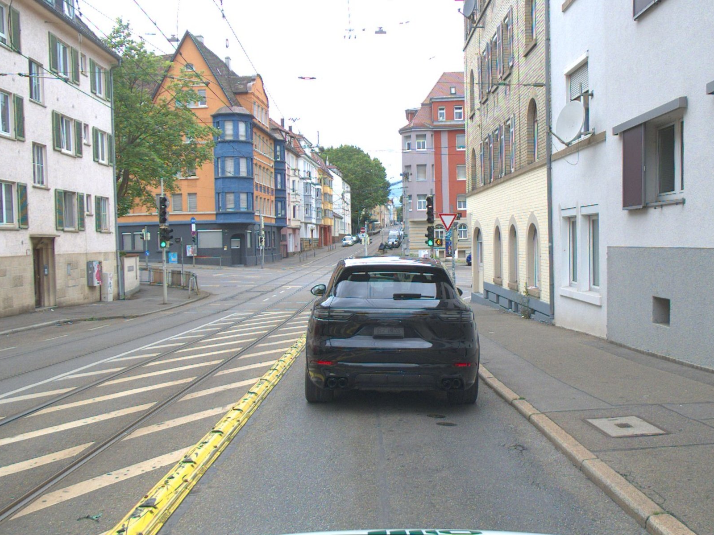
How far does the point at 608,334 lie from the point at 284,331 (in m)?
8.14

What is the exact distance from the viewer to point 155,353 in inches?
549

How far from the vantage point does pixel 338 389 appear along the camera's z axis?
299 inches

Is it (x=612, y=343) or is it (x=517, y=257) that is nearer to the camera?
(x=612, y=343)

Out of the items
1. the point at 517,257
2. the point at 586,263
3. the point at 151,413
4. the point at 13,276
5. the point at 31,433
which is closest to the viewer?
the point at 31,433

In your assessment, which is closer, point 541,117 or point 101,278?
point 541,117

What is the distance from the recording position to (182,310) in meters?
28.0

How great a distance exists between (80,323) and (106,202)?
39.7ft

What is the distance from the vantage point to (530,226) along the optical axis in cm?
2001

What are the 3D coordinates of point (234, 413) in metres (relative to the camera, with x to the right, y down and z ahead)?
(-1.23, 1.40, 7.28)

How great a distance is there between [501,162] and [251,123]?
5226 centimetres

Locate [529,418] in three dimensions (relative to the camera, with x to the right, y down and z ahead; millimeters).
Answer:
(1752, 1467, 7283)

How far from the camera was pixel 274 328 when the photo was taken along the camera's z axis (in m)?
18.9

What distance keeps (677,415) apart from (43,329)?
19.7 meters

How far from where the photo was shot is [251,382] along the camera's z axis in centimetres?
986

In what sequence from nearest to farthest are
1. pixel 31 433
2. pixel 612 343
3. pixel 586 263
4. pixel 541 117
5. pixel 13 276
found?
pixel 31 433 < pixel 612 343 < pixel 586 263 < pixel 541 117 < pixel 13 276

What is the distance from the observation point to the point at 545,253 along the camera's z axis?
18365mm

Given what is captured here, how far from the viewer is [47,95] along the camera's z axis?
90.9 ft

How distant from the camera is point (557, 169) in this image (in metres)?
16.9

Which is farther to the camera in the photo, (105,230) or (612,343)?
(105,230)

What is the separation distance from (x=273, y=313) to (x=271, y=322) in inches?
145

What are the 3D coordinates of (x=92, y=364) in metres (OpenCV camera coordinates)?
(-4.40, 1.54, 12.21)

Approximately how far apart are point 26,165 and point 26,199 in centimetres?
120
